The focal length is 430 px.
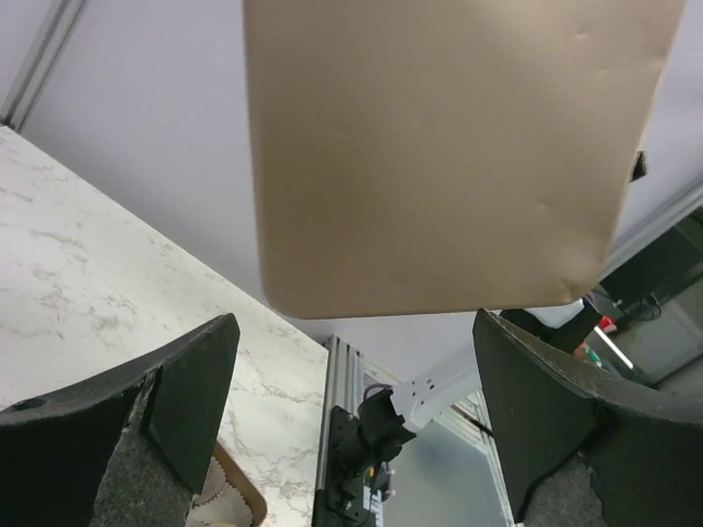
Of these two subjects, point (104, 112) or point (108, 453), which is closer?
point (108, 453)

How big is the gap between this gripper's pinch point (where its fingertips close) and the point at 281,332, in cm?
72.6

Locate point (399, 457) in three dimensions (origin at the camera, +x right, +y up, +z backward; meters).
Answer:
(0.080, -0.371, -0.828)

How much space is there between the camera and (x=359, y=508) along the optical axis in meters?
0.657

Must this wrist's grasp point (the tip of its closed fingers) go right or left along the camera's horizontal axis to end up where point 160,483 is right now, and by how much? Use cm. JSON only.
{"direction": "left", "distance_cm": 4.0}

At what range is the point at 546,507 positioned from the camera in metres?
0.092

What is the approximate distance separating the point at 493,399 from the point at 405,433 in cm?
56.2

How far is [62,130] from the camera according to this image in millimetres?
763

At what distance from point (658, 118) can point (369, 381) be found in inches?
29.22

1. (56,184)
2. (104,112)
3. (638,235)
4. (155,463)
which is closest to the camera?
(155,463)

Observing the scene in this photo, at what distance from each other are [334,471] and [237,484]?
0.204 m

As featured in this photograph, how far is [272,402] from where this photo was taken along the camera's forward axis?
2.294ft

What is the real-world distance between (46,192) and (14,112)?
194 millimetres

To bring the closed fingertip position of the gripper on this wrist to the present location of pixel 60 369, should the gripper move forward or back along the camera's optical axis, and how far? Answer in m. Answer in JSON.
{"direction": "forward", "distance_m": 0.346}

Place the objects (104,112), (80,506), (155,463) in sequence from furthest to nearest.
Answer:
(104,112), (155,463), (80,506)

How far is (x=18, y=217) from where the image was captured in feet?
1.964

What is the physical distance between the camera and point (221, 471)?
0.510 m

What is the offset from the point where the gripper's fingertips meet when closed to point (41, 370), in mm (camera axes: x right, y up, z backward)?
(-354, -100, -329)

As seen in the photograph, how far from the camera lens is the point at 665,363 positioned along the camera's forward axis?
11.075ft

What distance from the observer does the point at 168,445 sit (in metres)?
0.095

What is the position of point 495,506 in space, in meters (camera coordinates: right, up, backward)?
(0.307, -0.536, -0.946)

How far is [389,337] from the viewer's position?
3.238 ft

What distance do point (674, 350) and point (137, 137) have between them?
156.29 inches

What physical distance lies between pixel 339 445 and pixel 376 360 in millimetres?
334

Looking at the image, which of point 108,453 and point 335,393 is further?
point 335,393

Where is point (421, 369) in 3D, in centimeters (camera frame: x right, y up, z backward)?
(15.2, -24.9, -102.9)
